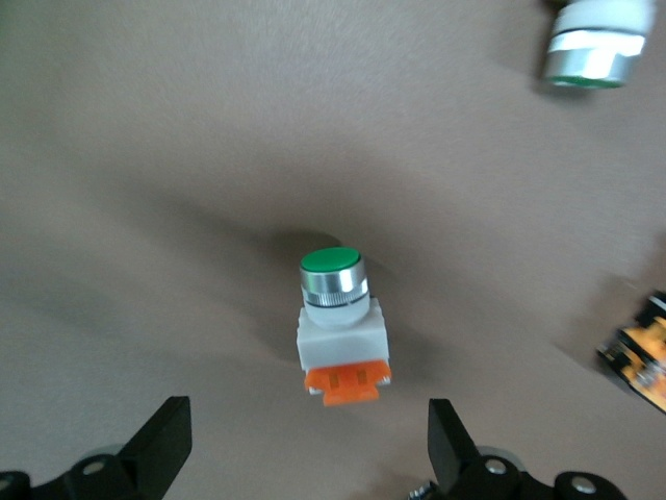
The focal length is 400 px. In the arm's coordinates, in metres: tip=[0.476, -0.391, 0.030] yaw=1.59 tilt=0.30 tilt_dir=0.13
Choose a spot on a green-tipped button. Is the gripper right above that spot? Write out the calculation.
Green-tipped button: at (337, 324)
Spot straight below the gripper: (311, 394)
Offset right in the picture ~ 0.012 m
Offset up in the picture ~ 0.033 m
Picture right, in the arm's axes = (cos(yaw), sin(yaw)) = (cos(1.59), sin(1.59)) = (-0.019, 1.000)
Picture up, in the arm's axes = (-sin(yaw), cos(yaw)) = (-1.000, -0.019)
Move = offset right * picture right + offset up * picture up = 0.012 * (-0.019, 1.000) + 0.033 * (-1.000, -0.019) = (-0.033, 0.011) m
New position = tip + move = (0.476, -0.391) + (-0.033, 0.011) = (0.443, -0.380) m
Distance to move = sqrt((-0.033)**2 + 0.011**2) = 0.035 m
Lined up (within 0.02 m)? 0.035 >= 0.02, so no
